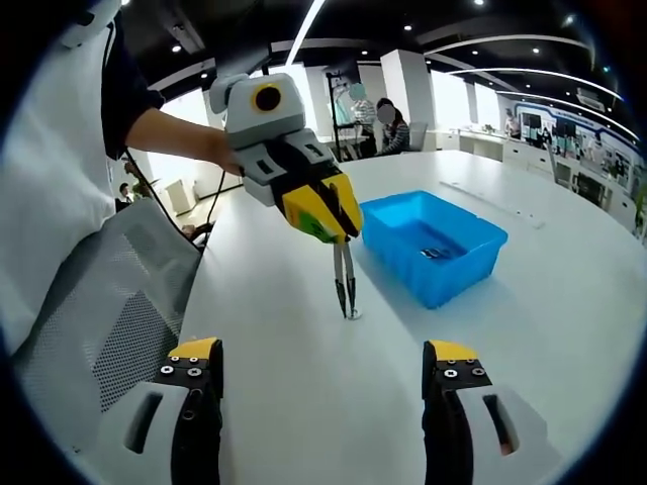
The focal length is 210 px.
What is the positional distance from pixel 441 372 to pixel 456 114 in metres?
5.784

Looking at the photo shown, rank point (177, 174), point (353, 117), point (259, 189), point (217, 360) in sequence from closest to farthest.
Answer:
point (217, 360) < point (259, 189) < point (353, 117) < point (177, 174)

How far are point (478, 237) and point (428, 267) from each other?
11.1 cm

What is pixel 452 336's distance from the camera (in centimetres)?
14.7

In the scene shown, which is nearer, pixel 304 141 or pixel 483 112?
pixel 304 141

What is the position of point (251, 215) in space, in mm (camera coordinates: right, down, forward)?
(-170, -72, 469)

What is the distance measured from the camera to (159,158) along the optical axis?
3195 mm

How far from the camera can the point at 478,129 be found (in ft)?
11.720

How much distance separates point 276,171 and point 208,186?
15.347ft

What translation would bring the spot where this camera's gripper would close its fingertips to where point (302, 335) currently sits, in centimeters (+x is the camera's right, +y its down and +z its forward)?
(-2.4, 1.8, 5.5)

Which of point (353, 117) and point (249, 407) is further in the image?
point (353, 117)

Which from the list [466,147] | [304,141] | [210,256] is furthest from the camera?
[466,147]

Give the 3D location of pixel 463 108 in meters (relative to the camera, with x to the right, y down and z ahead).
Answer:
(3.474, -3.472, 3.660)

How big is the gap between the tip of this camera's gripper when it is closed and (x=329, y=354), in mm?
43

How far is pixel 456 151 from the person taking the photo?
36.53 inches

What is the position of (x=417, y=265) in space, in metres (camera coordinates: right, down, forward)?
(0.084, 0.017, 0.181)

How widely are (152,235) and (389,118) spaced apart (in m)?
2.308

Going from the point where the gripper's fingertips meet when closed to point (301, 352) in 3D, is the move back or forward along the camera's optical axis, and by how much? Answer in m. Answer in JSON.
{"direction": "forward", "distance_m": 0.040}

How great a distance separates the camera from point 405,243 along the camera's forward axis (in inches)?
7.63

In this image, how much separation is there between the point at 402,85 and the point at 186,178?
15.478 feet

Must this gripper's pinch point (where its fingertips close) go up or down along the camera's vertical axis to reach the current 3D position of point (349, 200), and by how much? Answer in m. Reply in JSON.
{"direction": "up", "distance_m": 0.094}

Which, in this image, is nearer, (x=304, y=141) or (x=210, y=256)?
(x=304, y=141)

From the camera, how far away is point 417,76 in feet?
9.538

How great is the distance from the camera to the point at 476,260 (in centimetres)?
16.0

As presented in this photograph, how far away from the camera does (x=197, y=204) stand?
12.715 ft

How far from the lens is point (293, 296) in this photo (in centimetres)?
22.7

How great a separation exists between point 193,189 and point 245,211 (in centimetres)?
439.8
